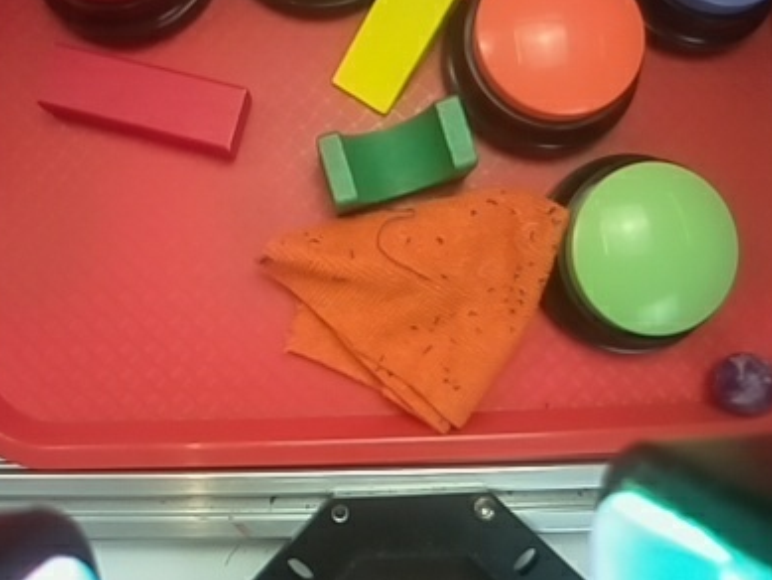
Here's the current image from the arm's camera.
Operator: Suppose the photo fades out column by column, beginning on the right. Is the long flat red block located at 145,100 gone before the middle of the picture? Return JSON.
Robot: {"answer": "no"}
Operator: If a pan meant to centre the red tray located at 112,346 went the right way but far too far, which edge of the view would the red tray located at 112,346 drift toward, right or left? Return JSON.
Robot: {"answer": "right"}
